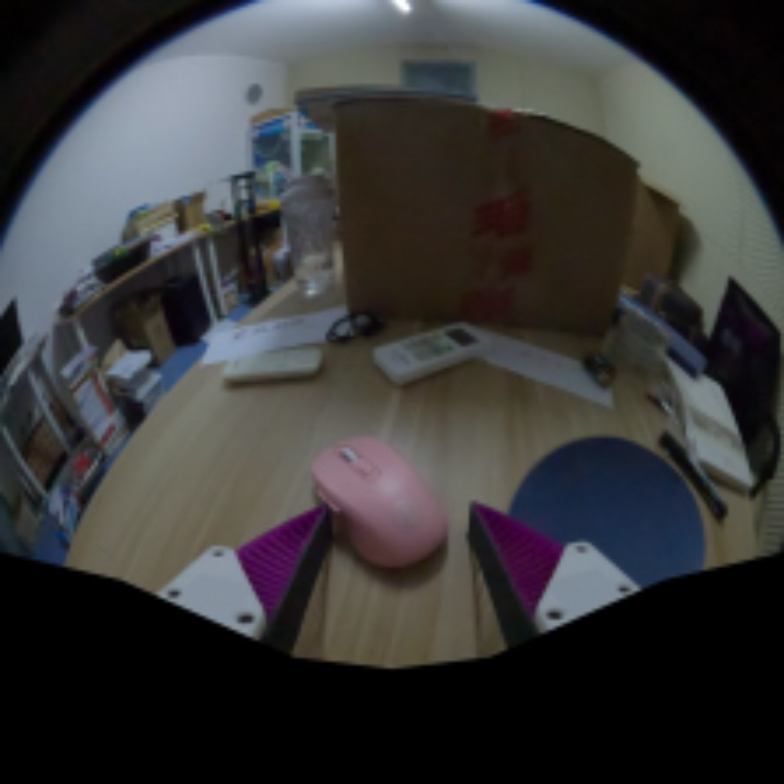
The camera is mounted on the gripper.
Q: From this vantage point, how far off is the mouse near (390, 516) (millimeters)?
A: Approximately 160 millimeters.
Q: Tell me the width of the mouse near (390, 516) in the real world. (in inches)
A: Approximately 2.2 inches.
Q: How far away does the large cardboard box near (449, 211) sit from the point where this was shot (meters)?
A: Approximately 0.315 meters.
